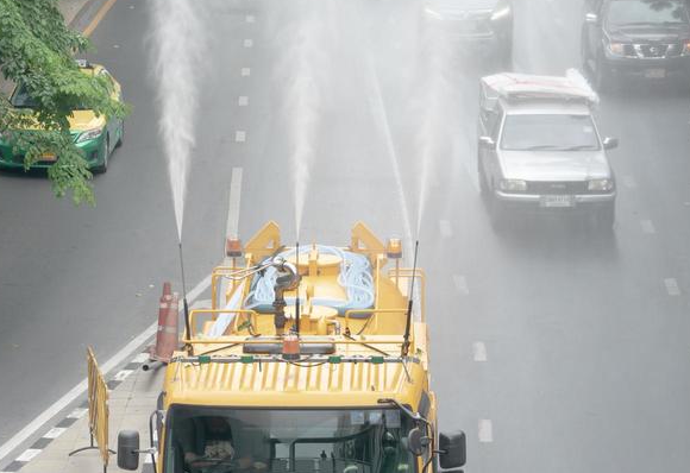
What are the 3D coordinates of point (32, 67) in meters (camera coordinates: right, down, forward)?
(-4.42, -2.40, 28.35)

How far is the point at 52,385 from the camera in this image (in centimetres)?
2785

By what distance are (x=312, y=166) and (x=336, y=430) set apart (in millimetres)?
20266

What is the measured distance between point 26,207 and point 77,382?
9077mm

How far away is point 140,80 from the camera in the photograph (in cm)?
4521

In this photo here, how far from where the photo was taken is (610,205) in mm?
34523

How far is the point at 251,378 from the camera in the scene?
1810 cm

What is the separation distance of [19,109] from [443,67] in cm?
1626

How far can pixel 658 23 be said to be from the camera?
43.4 metres

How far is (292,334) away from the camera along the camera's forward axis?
784 inches

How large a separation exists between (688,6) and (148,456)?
80.5ft

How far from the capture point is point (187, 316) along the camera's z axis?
65.0 ft

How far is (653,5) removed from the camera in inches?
1722

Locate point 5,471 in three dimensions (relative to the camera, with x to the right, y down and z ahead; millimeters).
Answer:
(-4150, 2873, 24511)

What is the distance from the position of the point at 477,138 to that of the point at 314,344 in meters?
20.2

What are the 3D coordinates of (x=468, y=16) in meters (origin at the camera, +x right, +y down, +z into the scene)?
(2.68, -4.81, 44.06)

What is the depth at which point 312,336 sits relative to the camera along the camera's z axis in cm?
1975
